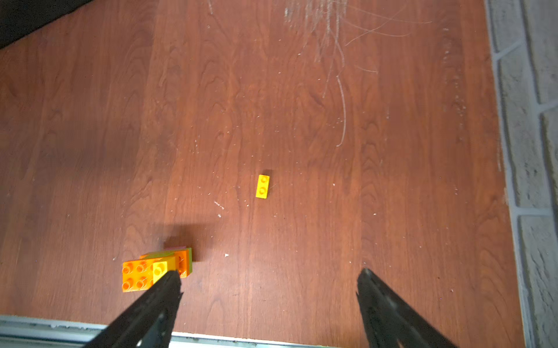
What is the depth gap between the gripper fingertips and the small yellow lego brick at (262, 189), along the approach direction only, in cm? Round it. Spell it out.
nineteen centimetres
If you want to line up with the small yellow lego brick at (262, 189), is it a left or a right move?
left
